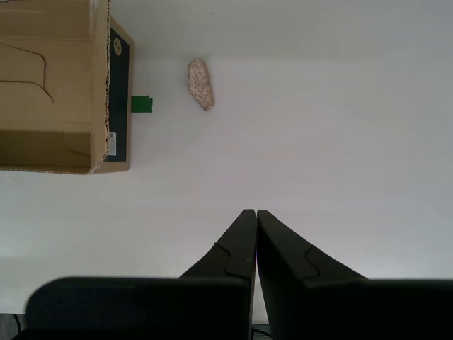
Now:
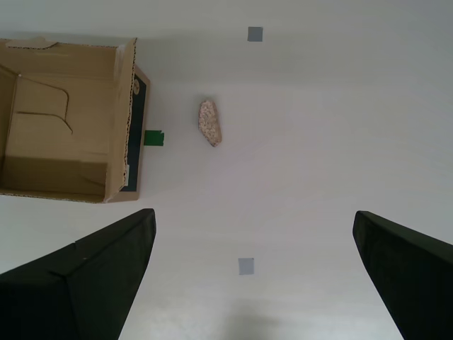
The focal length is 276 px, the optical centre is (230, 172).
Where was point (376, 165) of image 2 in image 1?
[379, 125]
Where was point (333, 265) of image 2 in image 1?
[333, 230]
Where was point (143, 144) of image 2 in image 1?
[130, 111]
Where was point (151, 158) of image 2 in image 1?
[141, 126]
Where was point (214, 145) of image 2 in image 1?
[206, 109]
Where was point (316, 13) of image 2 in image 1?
out of view
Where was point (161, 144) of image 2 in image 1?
[150, 111]
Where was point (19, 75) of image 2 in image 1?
out of view
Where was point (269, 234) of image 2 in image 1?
[267, 201]
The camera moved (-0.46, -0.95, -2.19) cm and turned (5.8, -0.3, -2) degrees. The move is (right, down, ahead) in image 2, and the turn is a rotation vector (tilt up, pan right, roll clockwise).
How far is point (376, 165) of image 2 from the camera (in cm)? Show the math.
Match in image 1: (379, 125)
Lens distortion: small
With the camera's turn undone = (379, 125) rotated by (-5.8, 0.3, 2) degrees = (380, 158)
Disparity in y = 158 - 165 = -7 px, too small to triangulate
Depth ≈ 41.8 cm
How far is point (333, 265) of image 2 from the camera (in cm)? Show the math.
Match in image 1: (333, 230)
Lens distortion: small
With the camera's turn undone = (333, 230) rotated by (-5.8, 0.3, 2) degrees = (335, 264)
Disparity in x = 335 - 333 = 2 px, too small to triangulate
Depth ≈ 41.2 cm
